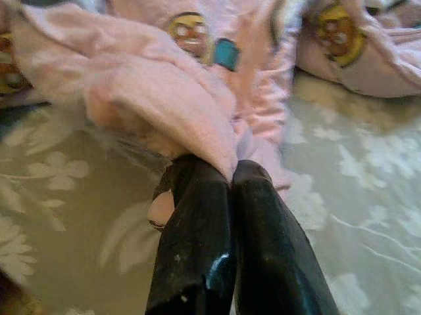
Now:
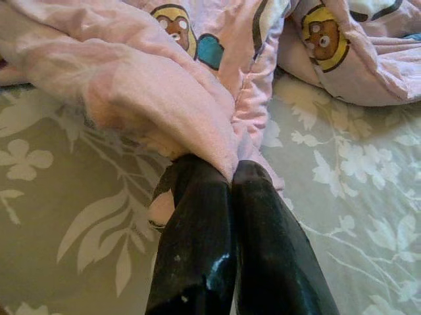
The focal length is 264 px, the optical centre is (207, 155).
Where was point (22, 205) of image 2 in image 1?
[63, 214]
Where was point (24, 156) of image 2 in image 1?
[62, 167]
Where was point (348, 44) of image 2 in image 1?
[364, 38]
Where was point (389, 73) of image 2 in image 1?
[407, 63]
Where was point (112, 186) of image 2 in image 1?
[146, 190]
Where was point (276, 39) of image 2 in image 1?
[293, 37]
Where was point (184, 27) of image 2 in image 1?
[203, 32]
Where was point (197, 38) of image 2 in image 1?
[214, 42]
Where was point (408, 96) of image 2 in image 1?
out of view
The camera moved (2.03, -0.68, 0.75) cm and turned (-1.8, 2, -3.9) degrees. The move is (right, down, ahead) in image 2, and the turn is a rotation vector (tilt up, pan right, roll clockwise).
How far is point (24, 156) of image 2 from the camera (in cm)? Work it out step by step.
Match in image 1: (62, 167)
Lens distortion: small
With the camera's turn undone = (62, 167) rotated by (1.8, -2, 3.9) degrees = (50, 148)
Shift in x = 50 - 24 = 26 px
Pixels from centre = 50 - 207 = -157 px
Depth = (focal length * move right - pixels from centre * move ahead) / shift = (264 * 2.03 - (-157) * 0.75) / 26 = (535.92 - (-117.75)) / 26 = 653.67 / 26 = 25.1 cm
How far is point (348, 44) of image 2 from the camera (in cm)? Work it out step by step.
Match in image 1: (364, 38)
Lens distortion: small
With the camera's turn undone = (364, 38) rotated by (1.8, -2, 3.9) degrees = (362, 41)
Shift in x = 362 - 348 = 14 px
Pixels from centre = 362 - 207 = 155 px
Depth = (focal length * move right - pixels from centre * move ahead) / shift = (264 * 2.03 - 155 * 0.75) / 14 = (535.92 - 116.25) / 14 = 419.67 / 14 = 30.0 cm
